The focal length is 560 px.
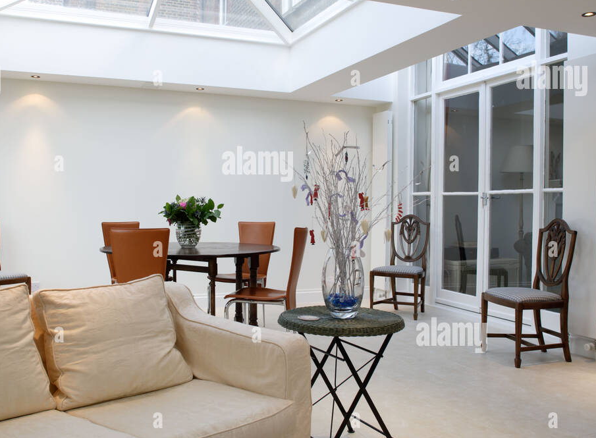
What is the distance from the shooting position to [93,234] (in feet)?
20.2

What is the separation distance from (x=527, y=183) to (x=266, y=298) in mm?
2790

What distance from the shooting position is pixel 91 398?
1950 millimetres

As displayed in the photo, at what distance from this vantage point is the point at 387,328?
241cm

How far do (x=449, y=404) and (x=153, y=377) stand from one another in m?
2.00

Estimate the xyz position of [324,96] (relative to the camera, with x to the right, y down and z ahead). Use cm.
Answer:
(32, -149, 686)

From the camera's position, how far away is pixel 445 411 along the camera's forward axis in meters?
3.28

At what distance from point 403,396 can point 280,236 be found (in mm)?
3762

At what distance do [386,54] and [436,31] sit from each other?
0.75 meters

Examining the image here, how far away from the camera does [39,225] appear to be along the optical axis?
591cm

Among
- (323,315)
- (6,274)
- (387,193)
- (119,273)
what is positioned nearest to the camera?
(323,315)

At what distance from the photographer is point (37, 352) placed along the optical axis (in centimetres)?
193

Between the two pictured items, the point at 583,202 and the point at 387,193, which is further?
the point at 387,193

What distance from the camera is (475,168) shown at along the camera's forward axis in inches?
243

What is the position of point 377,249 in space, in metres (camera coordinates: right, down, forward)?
(1.01, 0.39, 7.38)

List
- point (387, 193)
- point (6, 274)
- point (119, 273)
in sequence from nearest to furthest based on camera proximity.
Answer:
1. point (119, 273)
2. point (6, 274)
3. point (387, 193)

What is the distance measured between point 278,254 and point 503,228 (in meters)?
2.65

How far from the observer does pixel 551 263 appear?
479 centimetres

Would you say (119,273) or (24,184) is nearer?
(119,273)

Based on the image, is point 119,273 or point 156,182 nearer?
point 119,273

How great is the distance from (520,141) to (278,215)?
2.92m

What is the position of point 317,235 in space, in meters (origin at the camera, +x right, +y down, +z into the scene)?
(0.23, 0.20, 7.05)

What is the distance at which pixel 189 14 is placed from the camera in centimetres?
593
